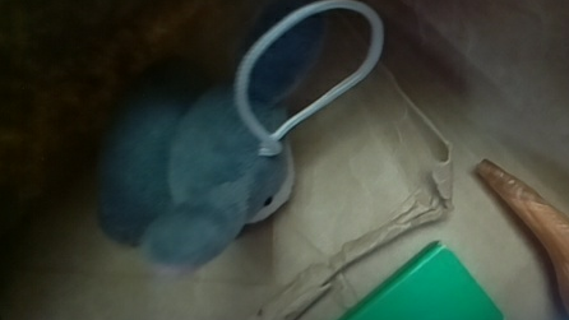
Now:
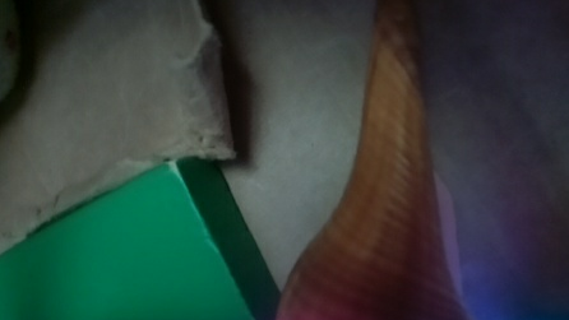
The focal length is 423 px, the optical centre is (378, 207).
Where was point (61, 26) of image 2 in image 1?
[310, 149]
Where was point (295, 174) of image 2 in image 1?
[474, 212]
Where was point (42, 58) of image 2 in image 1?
[300, 170]
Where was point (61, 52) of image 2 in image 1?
[314, 166]
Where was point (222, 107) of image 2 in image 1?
[430, 183]
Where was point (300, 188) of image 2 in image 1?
[478, 219]
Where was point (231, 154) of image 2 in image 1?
[440, 208]
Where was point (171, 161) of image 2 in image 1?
[419, 217]
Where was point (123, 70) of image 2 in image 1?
[361, 171]
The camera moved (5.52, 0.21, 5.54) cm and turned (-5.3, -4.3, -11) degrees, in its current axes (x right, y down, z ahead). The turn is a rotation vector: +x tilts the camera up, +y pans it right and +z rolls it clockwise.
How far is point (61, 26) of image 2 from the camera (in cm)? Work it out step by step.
Match in image 1: (310, 149)
Lens distortion: too large to triangulate
Estimated depth ≈ 7.6 cm
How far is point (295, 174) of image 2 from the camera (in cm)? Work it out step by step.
Match in image 1: (474, 212)
Lens distortion: small
Corrected for the turn = (474, 212) rotated by (5.3, 4.3, 11) degrees = (509, 194)
Disparity in x = 509 - 295 = 214 px
Pixels from centre = 509 - 378 = 131 px
Depth = (focal length · move right - pixels from centre · move ahead) / disparity = (423 · 5.52 - 131 · 5.54) / 214 = (2334.96 - 725.74) / 214 = 1609.22 / 214 = 7.5 cm
